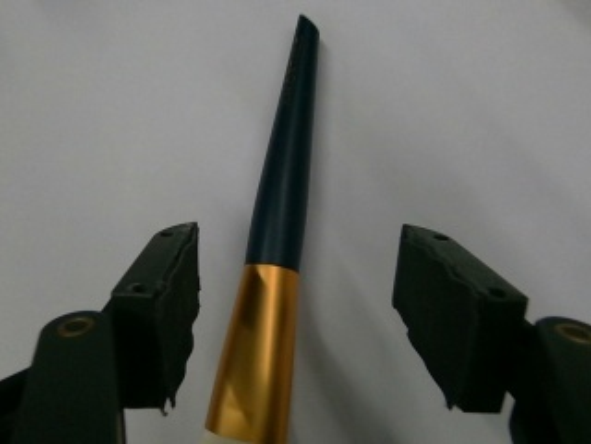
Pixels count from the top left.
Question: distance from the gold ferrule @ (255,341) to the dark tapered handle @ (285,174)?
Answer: About 2.0 inches.

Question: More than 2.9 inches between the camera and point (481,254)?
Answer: Yep.

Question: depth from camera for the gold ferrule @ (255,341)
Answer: About 4.3 inches.

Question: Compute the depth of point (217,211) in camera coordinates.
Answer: About 5.4 inches.

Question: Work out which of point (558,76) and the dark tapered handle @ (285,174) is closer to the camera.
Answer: The dark tapered handle @ (285,174).

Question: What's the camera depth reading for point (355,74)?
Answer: About 6.0 inches.

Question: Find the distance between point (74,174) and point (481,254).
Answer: About 5.6 inches.

